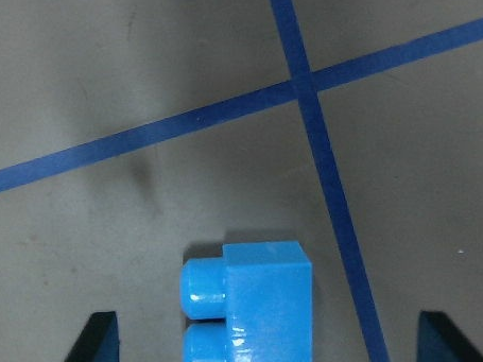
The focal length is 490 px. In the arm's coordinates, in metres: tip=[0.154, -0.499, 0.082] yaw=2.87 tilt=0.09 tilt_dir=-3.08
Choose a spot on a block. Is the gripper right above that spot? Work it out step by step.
Block: at (255, 290)
Spot straight below the gripper: (253, 266)
Error right in the image ≈ 0.001 m
Error up in the image ≈ -0.010 m
Image right, in the arm's axes = (cos(yaw), sin(yaw)) = (cos(2.87), sin(2.87)) = (-0.963, 0.268)
Image up, in the arm's axes = (-sin(yaw), cos(yaw)) = (-0.268, -0.963)
Move = error right * image right + error up * image up = 0.001 * (-0.963, 0.268) + (-0.010) * (-0.268, -0.963) = (0.002, 0.010) m
Goal = tip + move = (0.154, -0.499) + (0.002, 0.010) = (0.156, -0.489) m
Length of the move = sqrt(0.002^2 + 0.010^2) = 0.010 m
Lined up (within 0.02 m)? 0.010 < 0.02, so yes
